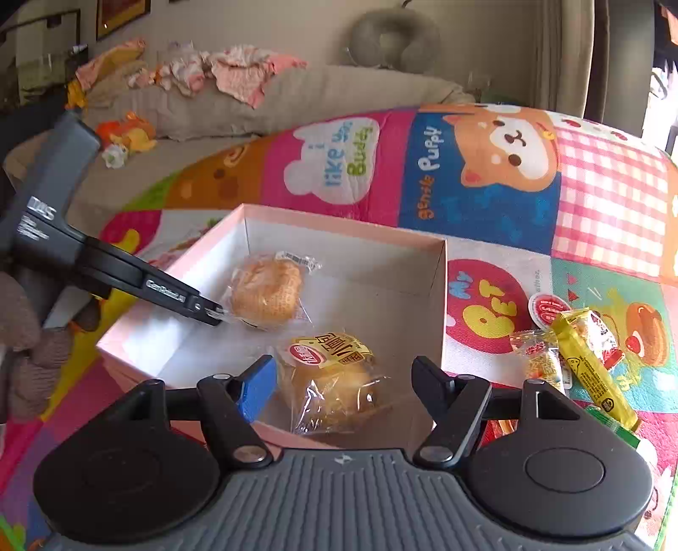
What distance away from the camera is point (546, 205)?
32.1cm

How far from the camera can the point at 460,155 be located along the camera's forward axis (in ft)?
1.138

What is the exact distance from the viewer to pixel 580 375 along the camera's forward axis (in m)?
0.212

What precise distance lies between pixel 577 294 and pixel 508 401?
12.57 inches

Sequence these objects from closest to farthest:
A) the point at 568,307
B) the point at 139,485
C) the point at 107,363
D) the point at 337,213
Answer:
the point at 139,485 < the point at 107,363 < the point at 568,307 < the point at 337,213

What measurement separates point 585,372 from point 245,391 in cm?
27.2

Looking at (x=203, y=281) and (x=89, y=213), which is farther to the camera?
(x=89, y=213)

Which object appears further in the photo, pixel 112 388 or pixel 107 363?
pixel 112 388

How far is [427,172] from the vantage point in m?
0.362

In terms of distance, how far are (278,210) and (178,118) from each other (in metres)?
1.270

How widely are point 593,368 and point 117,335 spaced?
0.369 meters

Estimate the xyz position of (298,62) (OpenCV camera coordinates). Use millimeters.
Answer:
(-159, -812, 928)

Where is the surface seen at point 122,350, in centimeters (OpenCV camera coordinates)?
(-14.5, 4.2, 16.9)

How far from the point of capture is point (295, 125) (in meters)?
0.986

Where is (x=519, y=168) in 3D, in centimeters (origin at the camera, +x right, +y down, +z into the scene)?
(21.7, -14.5, 32.4)

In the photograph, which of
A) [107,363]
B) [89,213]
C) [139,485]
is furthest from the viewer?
[89,213]

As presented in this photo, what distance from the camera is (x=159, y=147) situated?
1.092m

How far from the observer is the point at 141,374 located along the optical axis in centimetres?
14.3

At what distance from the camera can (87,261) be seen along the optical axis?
0.400ft

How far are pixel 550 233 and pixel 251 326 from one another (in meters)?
0.356

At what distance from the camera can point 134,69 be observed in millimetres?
1177

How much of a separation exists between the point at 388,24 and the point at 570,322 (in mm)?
1108

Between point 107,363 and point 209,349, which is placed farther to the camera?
point 209,349
